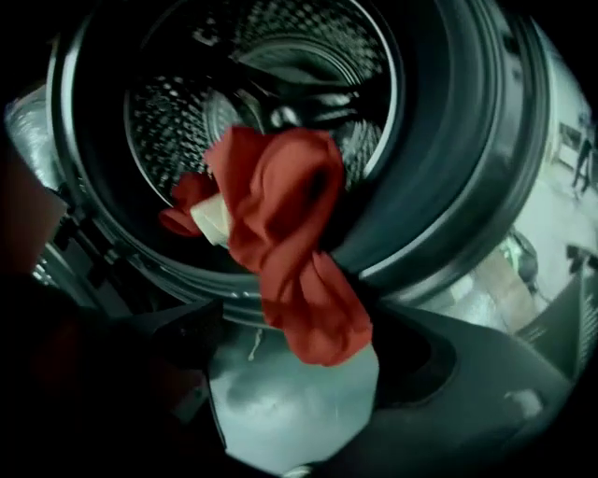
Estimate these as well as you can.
the surface at x=279, y=117 distance from lens (cm) ... 37.2
the surface at x=237, y=117 distance from viewpoint (cm) ... 35.2
3D distance between the surface at x=348, y=139 and the surface at x=201, y=217 (cm) ... 44.9
the surface at x=332, y=120 ↔ the surface at x=288, y=104 distance (cm) ... 14.5
